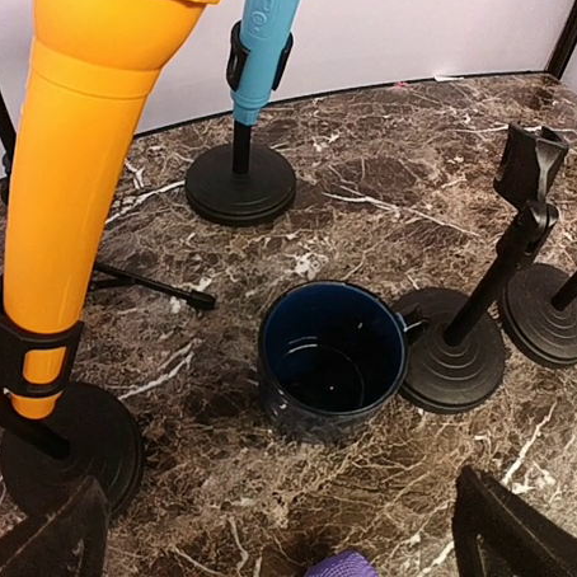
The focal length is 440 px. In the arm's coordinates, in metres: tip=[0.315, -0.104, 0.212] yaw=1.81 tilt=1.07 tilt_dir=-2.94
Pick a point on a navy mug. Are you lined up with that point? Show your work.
Navy mug: pixel (333, 345)
Spot straight below the gripper: (259, 539)
Error right in the picture ≈ 0.052 m
Error up in the picture ≈ 0.134 m
Picture right, in the arm's axes = (cos(yaw), sin(yaw)) = (cos(1.81), sin(1.81)) = (-0.237, 0.972)
Picture up, in the arm's axes = (-sin(yaw), cos(yaw)) = (-0.972, -0.237)
Move = error right × picture right + error up × picture up = 0.052 × (-0.237, 0.972) + 0.134 × (-0.972, -0.237) = (-0.143, 0.019) m
Goal = tip + move = (0.315, -0.104) + (-0.143, 0.019) = (0.172, -0.085) m
Distance to move = √((-0.143)² + 0.019²) = 0.144 m
Lined up (within 0.02 m)? 0.144 ≥ 0.02, so no
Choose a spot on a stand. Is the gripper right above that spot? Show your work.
Stand: pixel (456, 357)
Spot straight below the gripper: (259, 539)
Error right in the picture ≈ 0.151 m
Error up in the picture ≈ 0.124 m
Picture right, in the arm's axes = (cos(yaw), sin(yaw)) = (cos(1.81), sin(1.81)) = (-0.237, 0.972)
Picture up, in the arm's axes = (-sin(yaw), cos(yaw)) = (-0.972, -0.237)
Move = error right × picture right + error up × picture up = 0.151 × (-0.237, 0.972) + 0.124 × (-0.972, -0.237) = (-0.156, 0.117) m
Goal = tip + move = (0.315, -0.104) + (-0.156, 0.117) = (0.159, 0.013) m
Distance to move = √((-0.156)² + 0.117²) = 0.195 m
Lined up (within 0.02 m)? 0.195 ≥ 0.02, so no
